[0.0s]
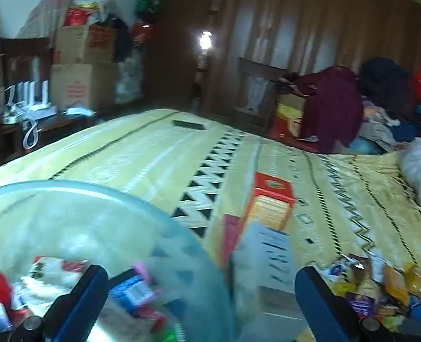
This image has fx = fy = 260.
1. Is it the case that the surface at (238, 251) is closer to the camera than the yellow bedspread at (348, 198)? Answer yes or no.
yes
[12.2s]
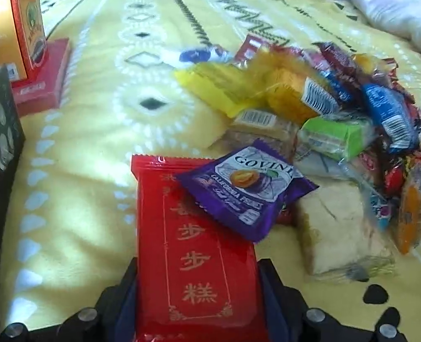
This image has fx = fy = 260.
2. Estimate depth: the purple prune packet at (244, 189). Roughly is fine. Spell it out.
twelve centimetres
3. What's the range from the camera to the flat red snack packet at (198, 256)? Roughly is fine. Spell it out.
ten centimetres
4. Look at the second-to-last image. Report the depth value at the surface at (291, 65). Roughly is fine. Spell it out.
one hundred ninety-one centimetres
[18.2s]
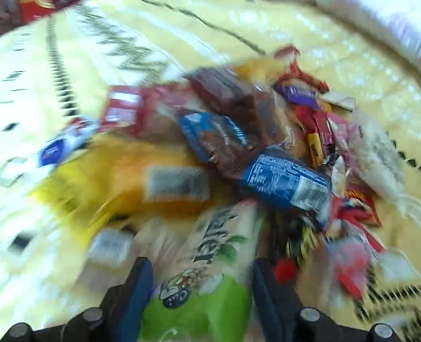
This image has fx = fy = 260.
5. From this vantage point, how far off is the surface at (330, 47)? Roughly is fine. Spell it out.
forty-two centimetres
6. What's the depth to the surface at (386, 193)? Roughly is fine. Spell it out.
twenty centimetres
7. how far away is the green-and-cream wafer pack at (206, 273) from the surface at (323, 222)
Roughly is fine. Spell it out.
eight centimetres
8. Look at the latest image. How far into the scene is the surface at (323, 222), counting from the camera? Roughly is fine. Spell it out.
fourteen centimetres
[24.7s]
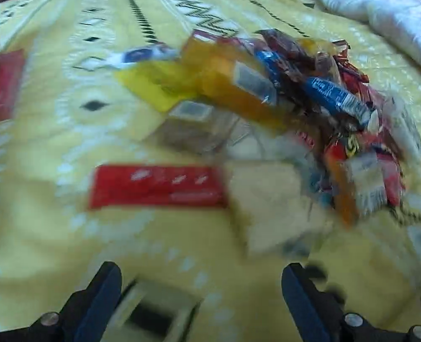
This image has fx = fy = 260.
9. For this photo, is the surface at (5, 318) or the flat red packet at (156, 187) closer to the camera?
the surface at (5, 318)
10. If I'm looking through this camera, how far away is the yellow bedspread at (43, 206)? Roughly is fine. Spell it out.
thirteen centimetres
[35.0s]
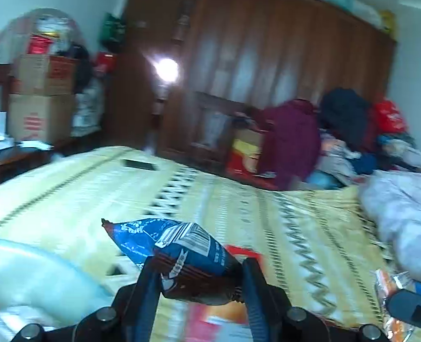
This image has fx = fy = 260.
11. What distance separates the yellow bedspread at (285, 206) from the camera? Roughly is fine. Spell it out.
one hundred twenty-one centimetres
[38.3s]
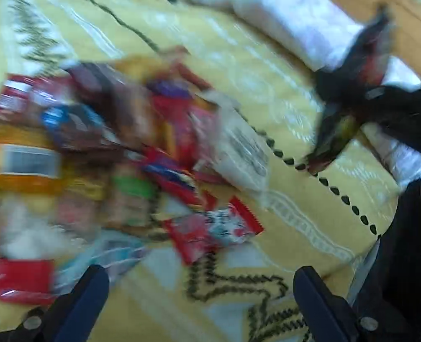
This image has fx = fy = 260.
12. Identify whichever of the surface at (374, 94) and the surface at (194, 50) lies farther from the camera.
the surface at (194, 50)
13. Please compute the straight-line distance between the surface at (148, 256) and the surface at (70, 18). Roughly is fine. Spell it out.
fifty-six centimetres
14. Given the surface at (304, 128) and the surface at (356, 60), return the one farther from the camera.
the surface at (304, 128)
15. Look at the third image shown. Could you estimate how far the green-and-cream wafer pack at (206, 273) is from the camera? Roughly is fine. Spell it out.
ten centimetres
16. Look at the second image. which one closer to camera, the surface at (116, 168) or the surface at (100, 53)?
the surface at (116, 168)
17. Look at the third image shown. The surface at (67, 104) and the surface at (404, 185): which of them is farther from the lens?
the surface at (67, 104)
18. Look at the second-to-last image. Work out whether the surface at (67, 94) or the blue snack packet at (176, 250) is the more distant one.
the surface at (67, 94)
